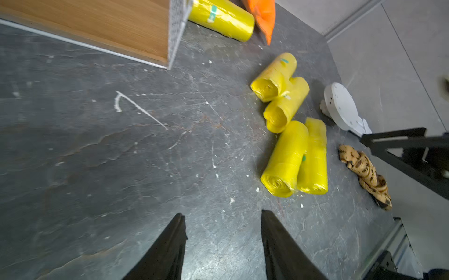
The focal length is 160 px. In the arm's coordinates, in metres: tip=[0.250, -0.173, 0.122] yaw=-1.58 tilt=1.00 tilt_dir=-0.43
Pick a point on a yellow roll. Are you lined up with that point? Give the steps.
Yellow roll: at (279, 176)
Spot straight below the gripper: (174, 215)
Offset right in the image ≈ 0.136 m
Offset up in the image ≈ 0.045 m
Image right, in the arm's axes = (cos(yaw), sin(yaw)) = (cos(-1.58), sin(-1.58)) = (-0.009, -1.000)
Image up, in the arm's axes = (-sin(yaw), cos(yaw)) = (1.000, -0.009)
Move = offset right * image right + offset up * image up = 0.136 * (-0.009, -1.000) + 0.045 * (1.000, -0.009) = (0.044, -0.136) m
Goal = tip + move = (0.250, -0.173) + (0.044, -0.136) = (0.294, -0.309) m
Distance to move = sqrt(0.044^2 + (-0.136)^2) = 0.143 m
Lined up (within 0.02 m)? 0.143 >= 0.02, so no
